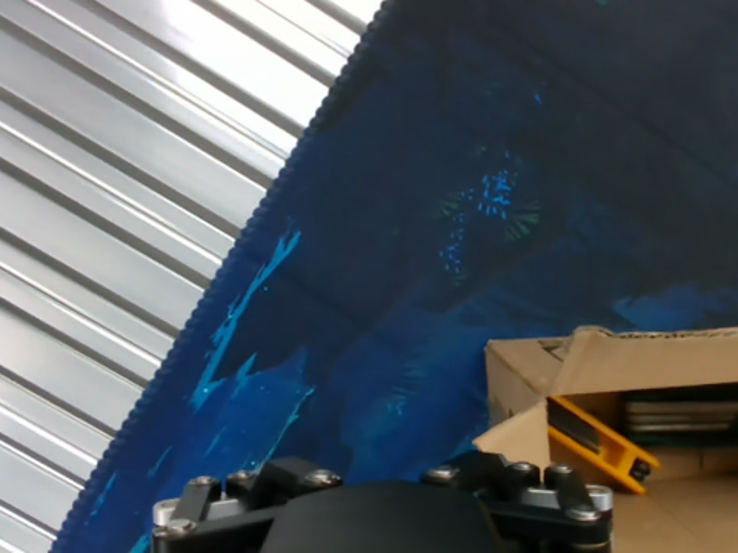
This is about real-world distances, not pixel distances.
What is the Euclidean distance between pixel (701, 65) and pixel (501, 361)? Use a full sentence.
Answer:
Measured in 3D, the distance from pixel (701, 65) to pixel (501, 361) is 25.2 centimetres.
What's the depth of pixel (643, 83) in this frame? Use a full sentence.
Answer:
The estimated depth of pixel (643, 83) from the camera is 47.5 centimetres.
What's the depth of pixel (501, 361) in this frame? Use a full sentence.
Answer:
Seen from the camera, pixel (501, 361) lies at a depth of 42.6 centimetres.
